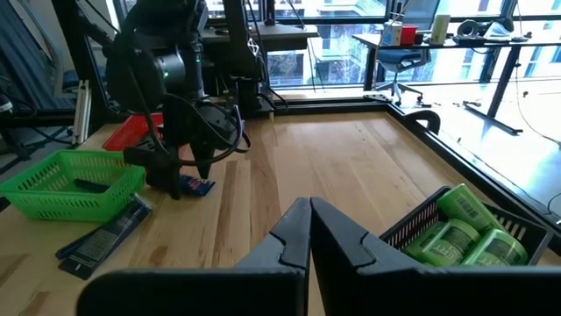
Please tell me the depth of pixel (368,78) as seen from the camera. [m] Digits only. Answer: 2.677
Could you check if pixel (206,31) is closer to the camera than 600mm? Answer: No.
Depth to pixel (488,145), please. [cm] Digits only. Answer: 248.2
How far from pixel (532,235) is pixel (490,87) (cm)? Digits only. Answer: 424.0
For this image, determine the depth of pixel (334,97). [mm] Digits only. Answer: 814
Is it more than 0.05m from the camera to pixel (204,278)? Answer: No.
